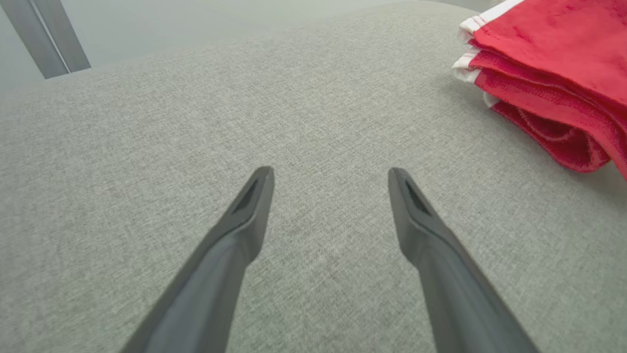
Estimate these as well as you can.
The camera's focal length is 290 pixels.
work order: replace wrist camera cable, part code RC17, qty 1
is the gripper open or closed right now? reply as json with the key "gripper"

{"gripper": "open"}

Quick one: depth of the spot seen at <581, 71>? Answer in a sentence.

I'd estimate 16.7 cm.

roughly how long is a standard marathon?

about 42.2 km

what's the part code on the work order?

RC17

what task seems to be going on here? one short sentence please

the robot seems to be folding or handling a red cloth with white edges.

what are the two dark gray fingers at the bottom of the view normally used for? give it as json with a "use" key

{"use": "gripping and picking up objects"}

